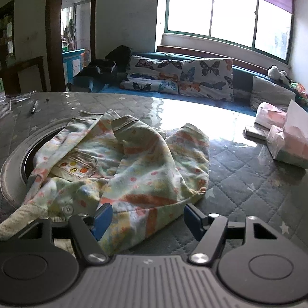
> Depth to the cushioned bench near 183,75, please. A rough figure will do.
1.7 m
> Distance of the spot at 243,139 from the lens? A rough figure will do.
0.4 m
> In this image, is the spot at 88,59 over 2 m away from the camera? Answer yes or no.
yes
